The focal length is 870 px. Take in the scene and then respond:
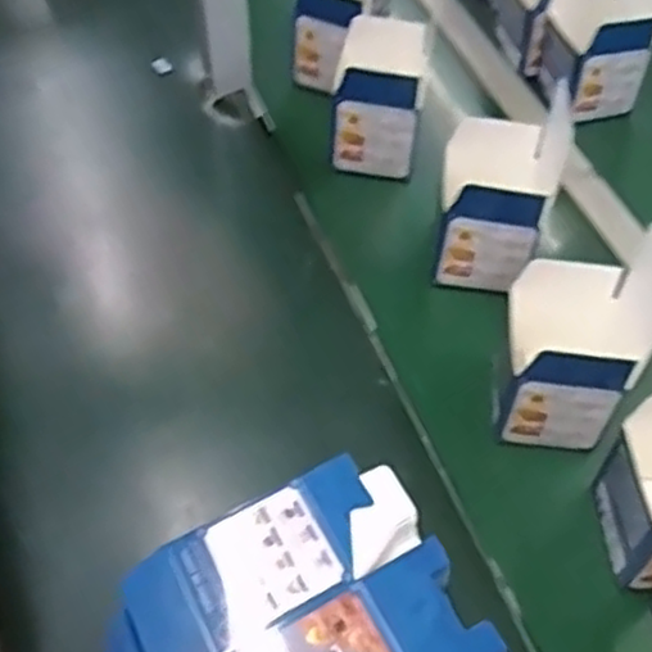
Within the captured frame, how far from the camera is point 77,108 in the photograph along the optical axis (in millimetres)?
904

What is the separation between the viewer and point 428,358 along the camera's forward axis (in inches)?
30.60

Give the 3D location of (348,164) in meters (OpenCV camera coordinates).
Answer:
(0.021, -0.153, 0.816)

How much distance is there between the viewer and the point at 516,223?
67.9 cm

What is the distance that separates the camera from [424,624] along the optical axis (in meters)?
0.52

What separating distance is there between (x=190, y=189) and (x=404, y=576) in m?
0.46

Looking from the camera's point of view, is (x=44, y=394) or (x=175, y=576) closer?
(x=175, y=576)

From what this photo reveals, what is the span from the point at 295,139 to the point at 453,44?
0.30 meters

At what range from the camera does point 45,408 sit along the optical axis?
71.2cm

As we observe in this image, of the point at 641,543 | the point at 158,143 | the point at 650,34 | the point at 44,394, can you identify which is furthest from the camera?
the point at 158,143

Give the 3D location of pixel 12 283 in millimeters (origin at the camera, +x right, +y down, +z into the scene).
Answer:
(-260, -37, 747)

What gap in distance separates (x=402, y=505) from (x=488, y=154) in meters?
0.29

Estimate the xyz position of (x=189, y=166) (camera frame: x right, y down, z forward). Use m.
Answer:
(-0.135, -0.158, 0.864)

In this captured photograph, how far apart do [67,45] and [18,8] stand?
9.2 cm

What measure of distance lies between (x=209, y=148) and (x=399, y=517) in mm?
457

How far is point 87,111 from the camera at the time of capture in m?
0.90

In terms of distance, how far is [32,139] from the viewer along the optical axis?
87.2cm

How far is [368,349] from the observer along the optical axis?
710 millimetres

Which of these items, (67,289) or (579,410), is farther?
(67,289)

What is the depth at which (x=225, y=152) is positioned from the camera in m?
0.87

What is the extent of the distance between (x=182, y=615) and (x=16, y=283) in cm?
34.3

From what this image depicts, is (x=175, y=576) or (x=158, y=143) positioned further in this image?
(x=158, y=143)

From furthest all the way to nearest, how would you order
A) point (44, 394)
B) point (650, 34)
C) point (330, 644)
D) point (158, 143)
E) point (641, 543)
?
point (158, 143), point (650, 34), point (44, 394), point (641, 543), point (330, 644)
